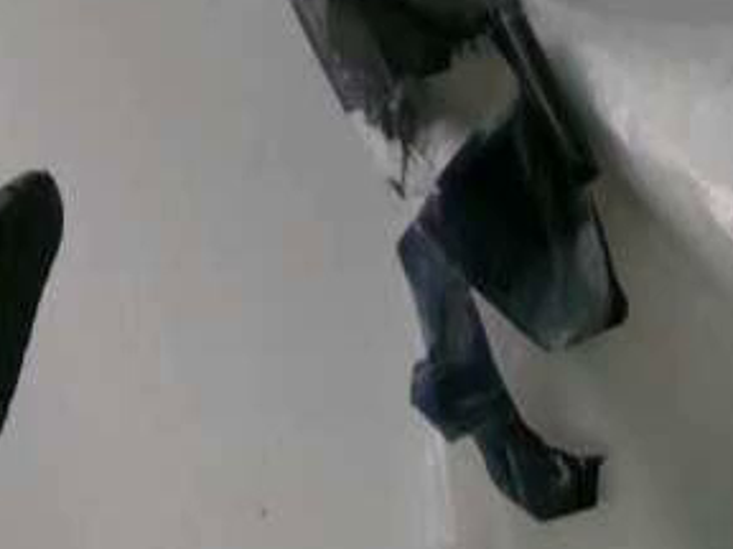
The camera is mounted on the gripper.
Along the camera's viewing axis, the spot at pixel x=609, y=481 is 8 in out.
Along the camera's viewing axis, the spot at pixel x=113, y=156 is 10 in out.
Along the camera's viewing axis, the spot at pixel x=510, y=120 is 7 in out.
Along the camera's viewing axis, the spot at pixel x=314, y=191 is 9 in out.
Along the camera's viewing axis, the spot at pixel x=439, y=479 is 9 in out.
